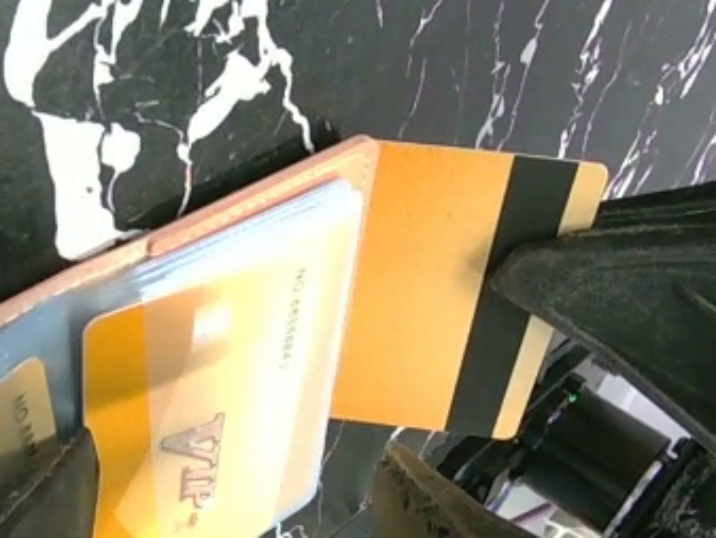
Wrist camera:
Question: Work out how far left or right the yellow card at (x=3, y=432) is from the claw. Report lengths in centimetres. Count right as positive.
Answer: -3.5

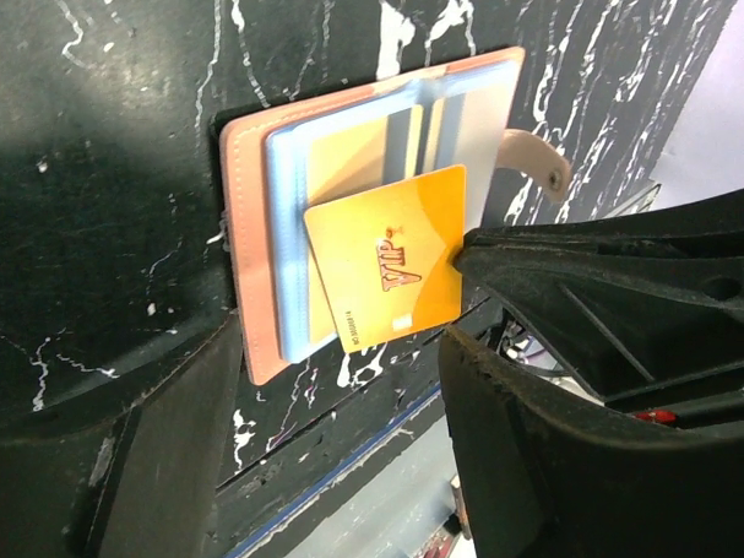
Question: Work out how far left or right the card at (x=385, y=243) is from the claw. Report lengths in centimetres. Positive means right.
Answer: +1.6

